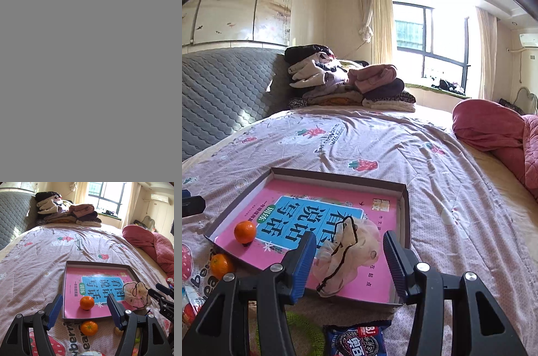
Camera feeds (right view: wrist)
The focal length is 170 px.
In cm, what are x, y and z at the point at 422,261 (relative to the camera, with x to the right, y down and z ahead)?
(9.2, 11.7, 20.8)

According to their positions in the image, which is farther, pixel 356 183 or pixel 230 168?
pixel 230 168

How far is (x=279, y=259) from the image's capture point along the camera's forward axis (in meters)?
0.192

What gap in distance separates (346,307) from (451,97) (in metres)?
3.039

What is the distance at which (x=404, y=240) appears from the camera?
22.1 cm

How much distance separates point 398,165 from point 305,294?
0.363 meters

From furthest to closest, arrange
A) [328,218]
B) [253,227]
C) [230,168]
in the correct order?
[230,168], [328,218], [253,227]

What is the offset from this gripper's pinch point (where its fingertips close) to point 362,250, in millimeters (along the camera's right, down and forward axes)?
(9, 14, 6)

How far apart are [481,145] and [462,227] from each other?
536 millimetres

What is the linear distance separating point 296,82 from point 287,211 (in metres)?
1.233

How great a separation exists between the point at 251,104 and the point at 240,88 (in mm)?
146

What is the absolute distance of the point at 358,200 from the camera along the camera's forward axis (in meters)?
0.314

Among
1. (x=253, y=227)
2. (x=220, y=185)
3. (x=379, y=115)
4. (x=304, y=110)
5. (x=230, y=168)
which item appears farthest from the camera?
(x=304, y=110)

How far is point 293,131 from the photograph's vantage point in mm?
624

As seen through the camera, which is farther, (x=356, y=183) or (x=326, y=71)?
(x=326, y=71)

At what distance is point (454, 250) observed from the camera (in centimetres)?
21.1

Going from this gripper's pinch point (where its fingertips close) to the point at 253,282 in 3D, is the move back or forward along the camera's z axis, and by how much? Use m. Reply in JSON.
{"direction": "back", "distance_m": 0.066}

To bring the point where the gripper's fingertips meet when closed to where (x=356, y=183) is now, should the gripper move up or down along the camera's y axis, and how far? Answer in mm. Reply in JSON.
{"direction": "up", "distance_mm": 36}

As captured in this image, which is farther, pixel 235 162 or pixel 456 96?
pixel 456 96

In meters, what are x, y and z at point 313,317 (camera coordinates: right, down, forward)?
(-0.049, 0.153, 0.133)

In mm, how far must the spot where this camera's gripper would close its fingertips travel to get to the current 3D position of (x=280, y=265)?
65

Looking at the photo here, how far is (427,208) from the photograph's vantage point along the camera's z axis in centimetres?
30.2

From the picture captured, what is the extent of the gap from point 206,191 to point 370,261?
442mm

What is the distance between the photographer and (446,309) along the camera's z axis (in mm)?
141

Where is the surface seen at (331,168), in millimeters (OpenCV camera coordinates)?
(-69, -24, 412)

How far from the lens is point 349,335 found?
0.105m

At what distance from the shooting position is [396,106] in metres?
1.090
